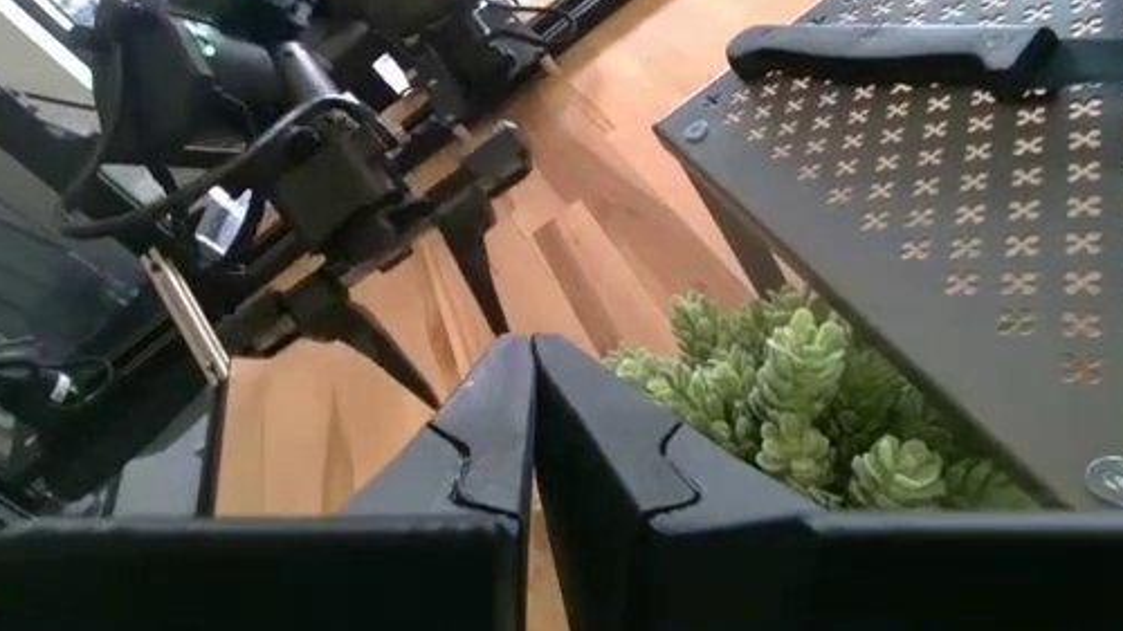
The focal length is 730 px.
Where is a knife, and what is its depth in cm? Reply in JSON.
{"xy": [1007, 61], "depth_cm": 19.7}
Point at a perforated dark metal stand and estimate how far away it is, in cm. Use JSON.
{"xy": [966, 212], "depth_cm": 18.8}
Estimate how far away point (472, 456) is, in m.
0.067
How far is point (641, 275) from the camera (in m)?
0.445
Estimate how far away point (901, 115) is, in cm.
22.2
